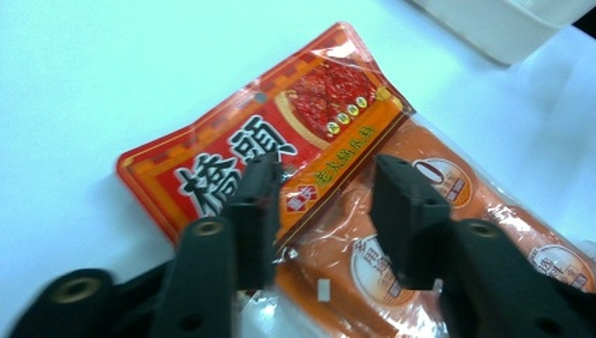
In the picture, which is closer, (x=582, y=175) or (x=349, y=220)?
(x=349, y=220)

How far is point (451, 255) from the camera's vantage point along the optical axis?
6.9 cm

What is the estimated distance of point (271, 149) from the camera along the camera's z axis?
17.3 centimetres

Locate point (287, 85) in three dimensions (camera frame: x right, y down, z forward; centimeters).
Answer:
(-0.7, -5.3, 19.2)

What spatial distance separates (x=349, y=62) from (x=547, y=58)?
0.272m

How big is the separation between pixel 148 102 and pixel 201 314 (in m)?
0.170

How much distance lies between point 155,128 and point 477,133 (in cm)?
23.6

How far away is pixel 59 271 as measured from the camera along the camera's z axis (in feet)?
0.435

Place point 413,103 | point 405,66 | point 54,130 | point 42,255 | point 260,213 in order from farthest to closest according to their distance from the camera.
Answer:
point 405,66, point 413,103, point 54,130, point 42,255, point 260,213

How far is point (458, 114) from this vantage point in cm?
24.9

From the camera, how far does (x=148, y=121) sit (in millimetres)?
179

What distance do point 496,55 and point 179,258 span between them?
34.1 centimetres

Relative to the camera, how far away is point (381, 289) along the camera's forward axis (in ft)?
0.455

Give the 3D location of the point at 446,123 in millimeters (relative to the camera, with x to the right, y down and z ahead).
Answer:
(117, -36, 240)

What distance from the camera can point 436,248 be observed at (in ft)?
0.250

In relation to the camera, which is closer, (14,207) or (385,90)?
(14,207)

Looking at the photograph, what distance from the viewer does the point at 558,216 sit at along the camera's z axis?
8.64 inches
